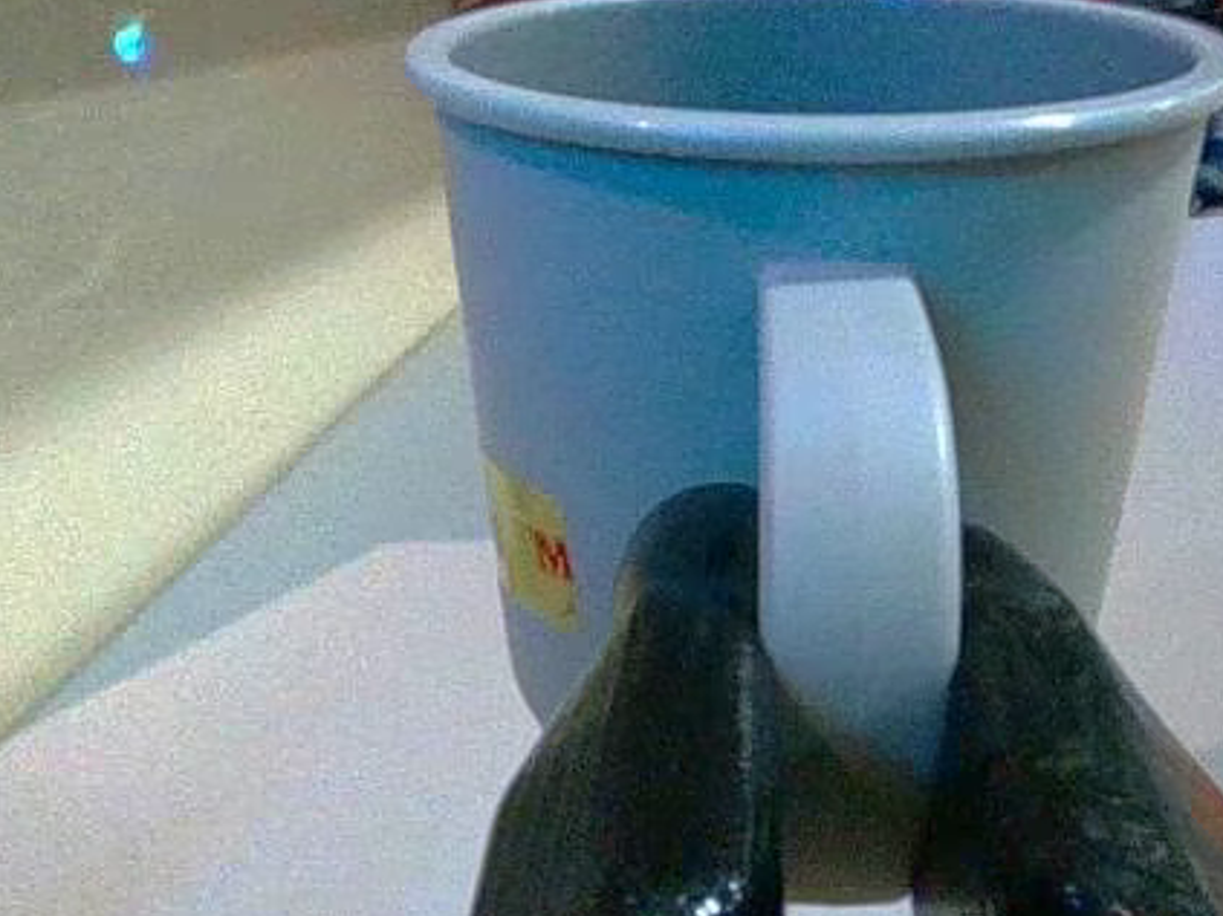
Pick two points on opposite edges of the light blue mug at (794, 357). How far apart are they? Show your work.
Actual size ≈ 6.9 cm
Edges: (463, 308), (1141, 410)
Size in pixels = √((1141 − 463)² + (410 − 308)²) = 686 px
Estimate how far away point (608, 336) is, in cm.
10.0
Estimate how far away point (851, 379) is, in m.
0.077
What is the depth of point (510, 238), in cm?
10.4
